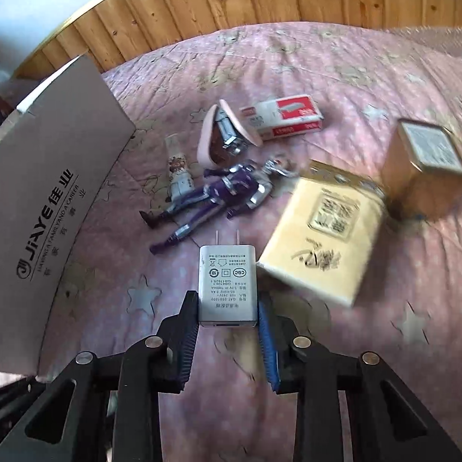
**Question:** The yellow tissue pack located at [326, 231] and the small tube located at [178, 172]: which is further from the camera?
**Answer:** small tube

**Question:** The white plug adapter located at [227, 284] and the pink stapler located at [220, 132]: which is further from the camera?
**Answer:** pink stapler

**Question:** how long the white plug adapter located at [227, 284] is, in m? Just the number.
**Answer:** 0.041

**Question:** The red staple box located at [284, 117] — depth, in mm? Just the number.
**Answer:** 167

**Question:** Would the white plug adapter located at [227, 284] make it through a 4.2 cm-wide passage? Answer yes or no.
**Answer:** yes

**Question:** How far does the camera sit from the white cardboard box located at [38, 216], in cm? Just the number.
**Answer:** 14.9

